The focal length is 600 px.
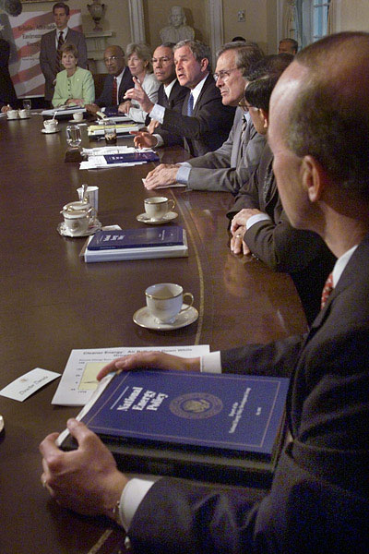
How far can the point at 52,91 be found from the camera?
866 centimetres

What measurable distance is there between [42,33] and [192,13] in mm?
2267

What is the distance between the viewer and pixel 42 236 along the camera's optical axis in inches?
84.0

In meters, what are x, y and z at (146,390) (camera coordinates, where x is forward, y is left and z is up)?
(1.05, 0.07, -0.20)

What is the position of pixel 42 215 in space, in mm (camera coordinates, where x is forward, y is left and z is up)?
(2391, 563, 244)

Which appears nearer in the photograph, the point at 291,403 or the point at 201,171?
the point at 291,403

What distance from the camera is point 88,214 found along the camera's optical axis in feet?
6.91

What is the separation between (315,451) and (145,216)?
5.08ft

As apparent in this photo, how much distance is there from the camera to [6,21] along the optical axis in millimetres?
8906

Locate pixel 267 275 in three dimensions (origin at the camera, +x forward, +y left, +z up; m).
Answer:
(1.71, -0.24, 0.00)

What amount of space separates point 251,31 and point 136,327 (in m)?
8.57

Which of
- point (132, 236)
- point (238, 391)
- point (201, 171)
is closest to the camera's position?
point (238, 391)

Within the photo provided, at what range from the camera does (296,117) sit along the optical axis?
33.9 inches

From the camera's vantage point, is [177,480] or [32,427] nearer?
[177,480]

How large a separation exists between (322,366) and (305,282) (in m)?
1.25

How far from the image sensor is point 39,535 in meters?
0.82

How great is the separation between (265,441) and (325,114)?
47cm

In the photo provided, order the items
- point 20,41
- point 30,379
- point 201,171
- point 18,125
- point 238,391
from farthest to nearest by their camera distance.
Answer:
point 20,41 > point 18,125 > point 201,171 > point 30,379 > point 238,391

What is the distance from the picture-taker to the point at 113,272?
1758 millimetres

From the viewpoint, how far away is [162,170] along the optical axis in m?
2.78

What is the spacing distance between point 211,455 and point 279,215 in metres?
1.30

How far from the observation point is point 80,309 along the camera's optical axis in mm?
1521

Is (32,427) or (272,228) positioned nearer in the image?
(32,427)
